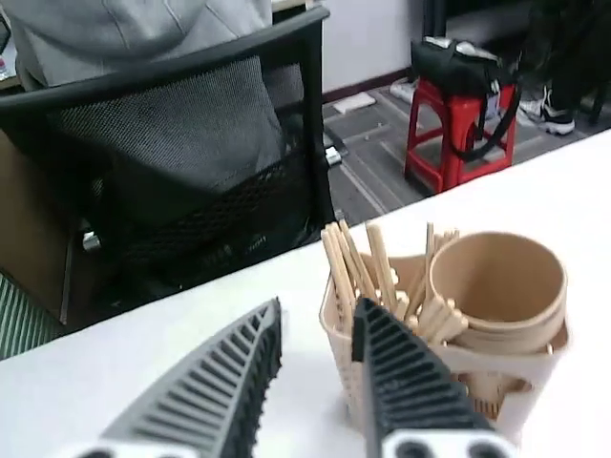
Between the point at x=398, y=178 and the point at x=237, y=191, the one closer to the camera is the point at x=237, y=191.
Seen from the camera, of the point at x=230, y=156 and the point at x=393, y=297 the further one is the point at x=230, y=156.
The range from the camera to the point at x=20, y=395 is 46.6 centimeters.
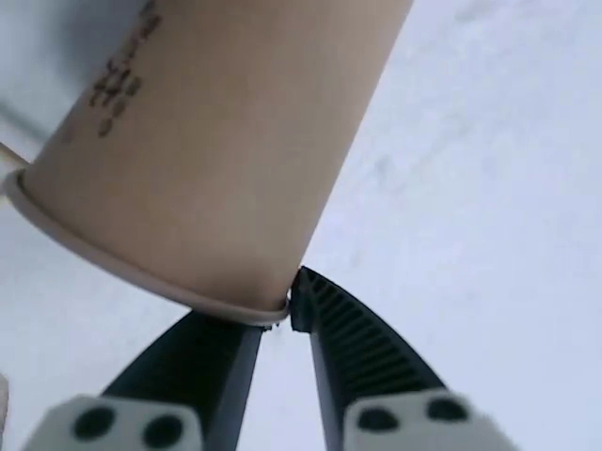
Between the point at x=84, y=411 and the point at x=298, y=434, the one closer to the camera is the point at x=84, y=411.
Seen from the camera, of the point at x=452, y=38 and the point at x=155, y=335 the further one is the point at x=155, y=335.
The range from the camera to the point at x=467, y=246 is 19.5 centimeters.
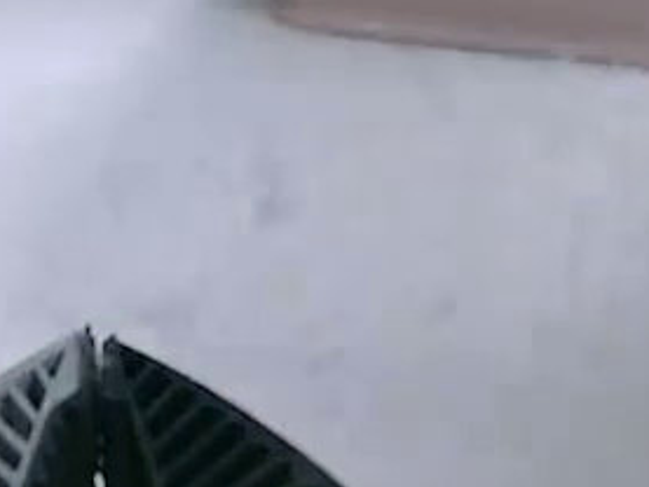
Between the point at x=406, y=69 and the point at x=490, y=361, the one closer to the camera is the point at x=490, y=361.
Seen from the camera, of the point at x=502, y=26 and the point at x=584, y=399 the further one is the point at x=502, y=26.
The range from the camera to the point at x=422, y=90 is 27.2 centimeters.
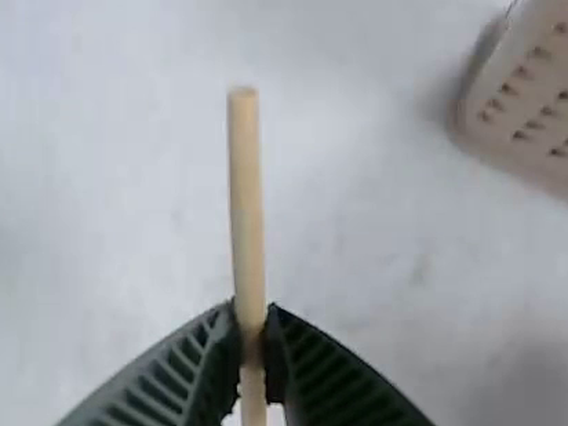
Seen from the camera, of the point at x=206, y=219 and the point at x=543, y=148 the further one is the point at x=206, y=219.
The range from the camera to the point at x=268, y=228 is 28.7 centimeters.
